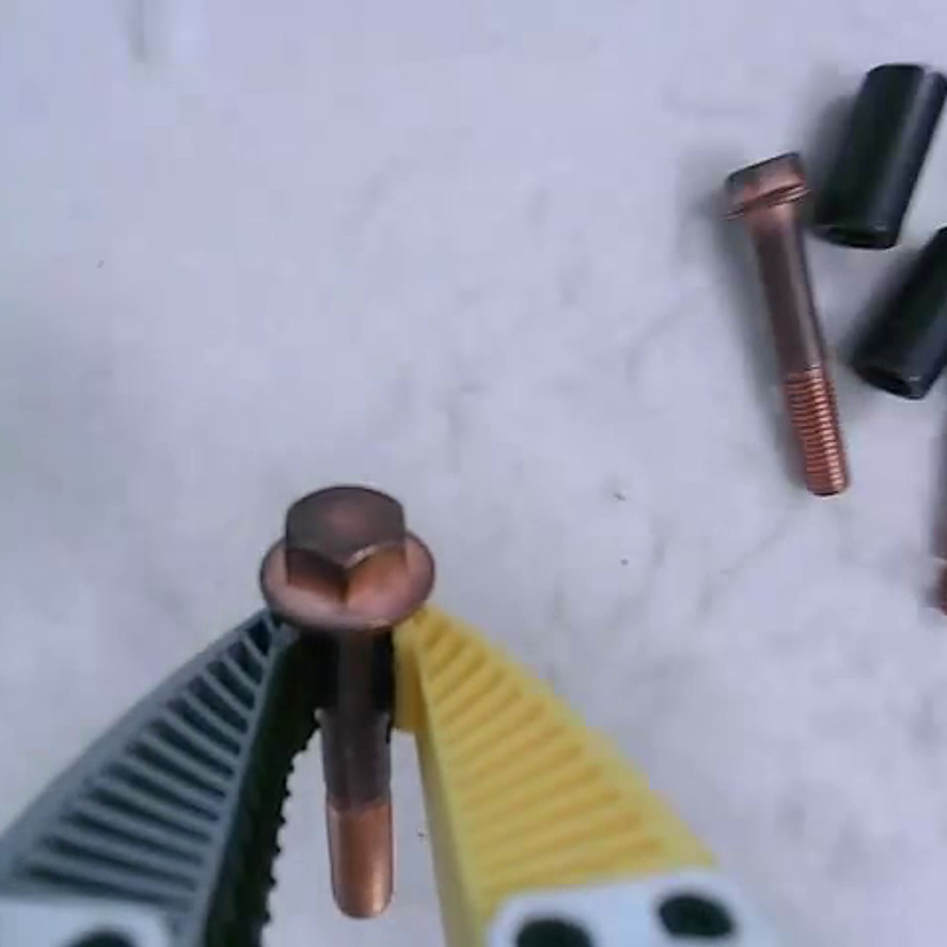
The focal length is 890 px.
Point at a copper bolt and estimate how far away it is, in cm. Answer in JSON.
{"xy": [766, 192], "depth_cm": 19.6}
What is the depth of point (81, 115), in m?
0.20
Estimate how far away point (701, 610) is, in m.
0.20
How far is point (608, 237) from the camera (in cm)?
19.9
